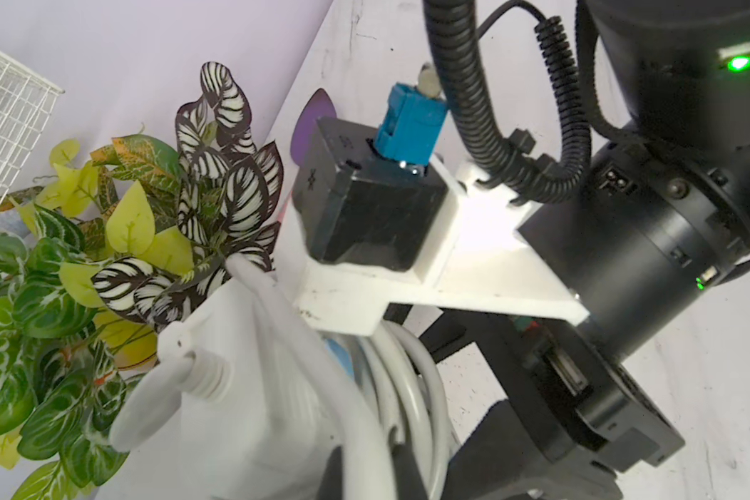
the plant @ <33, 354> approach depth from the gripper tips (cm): 18.4
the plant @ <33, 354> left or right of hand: left
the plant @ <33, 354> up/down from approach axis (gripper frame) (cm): down: 14.5
